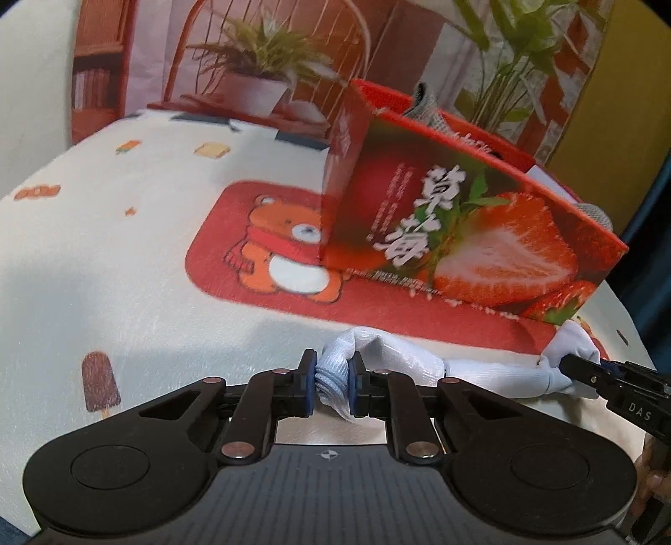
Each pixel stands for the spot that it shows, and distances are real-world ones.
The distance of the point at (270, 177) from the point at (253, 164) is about 3.6 centimeters.
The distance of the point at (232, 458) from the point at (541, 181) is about 46.8 centimeters.
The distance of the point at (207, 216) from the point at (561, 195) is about 41.0 centimeters.
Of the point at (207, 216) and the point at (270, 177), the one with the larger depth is the point at (270, 177).
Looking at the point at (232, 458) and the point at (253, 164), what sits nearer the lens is the point at (232, 458).
